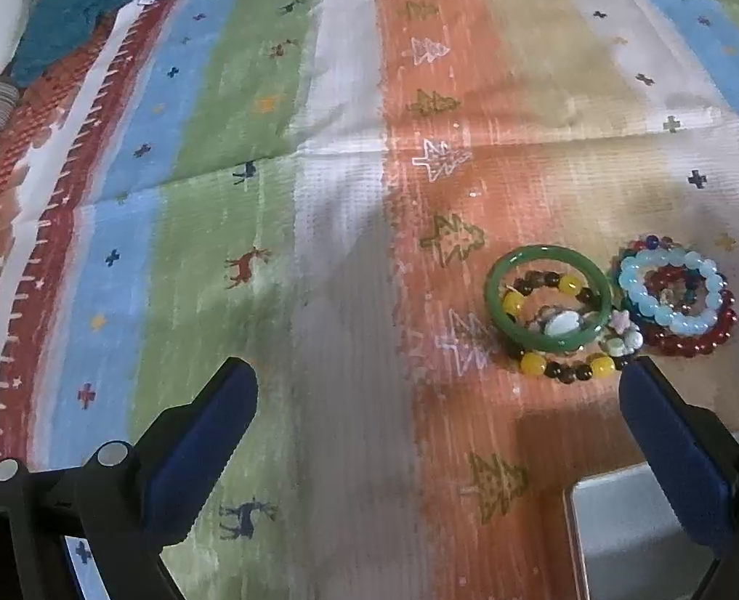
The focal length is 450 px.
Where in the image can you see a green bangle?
[551, 299]

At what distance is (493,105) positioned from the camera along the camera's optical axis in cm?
31.3

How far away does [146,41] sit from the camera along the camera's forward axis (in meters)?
0.456

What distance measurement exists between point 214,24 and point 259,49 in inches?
4.44

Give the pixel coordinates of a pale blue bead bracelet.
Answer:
(674, 294)

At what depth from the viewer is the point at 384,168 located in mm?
304

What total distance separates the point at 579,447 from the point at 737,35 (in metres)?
0.480

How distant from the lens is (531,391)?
23.2 centimetres

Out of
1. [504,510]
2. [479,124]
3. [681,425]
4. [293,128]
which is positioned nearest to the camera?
[681,425]

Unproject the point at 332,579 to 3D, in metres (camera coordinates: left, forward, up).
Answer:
(0.025, 0.204, -0.149)

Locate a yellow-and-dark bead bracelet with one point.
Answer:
[569, 367]

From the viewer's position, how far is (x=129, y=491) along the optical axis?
6.9cm

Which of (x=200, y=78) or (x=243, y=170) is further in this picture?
(x=200, y=78)

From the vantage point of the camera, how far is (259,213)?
30.6 centimetres

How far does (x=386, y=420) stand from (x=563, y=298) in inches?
4.93

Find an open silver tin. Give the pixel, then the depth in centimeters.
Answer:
[631, 566], 17.2 centimeters

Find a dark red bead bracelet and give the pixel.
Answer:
(696, 345)

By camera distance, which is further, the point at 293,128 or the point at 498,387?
the point at 293,128

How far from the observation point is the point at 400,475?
0.220 meters

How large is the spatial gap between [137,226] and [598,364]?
13.65 inches

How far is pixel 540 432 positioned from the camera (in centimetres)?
22.3

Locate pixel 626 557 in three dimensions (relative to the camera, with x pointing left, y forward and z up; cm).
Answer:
(-12.3, 17.4, -13.9)
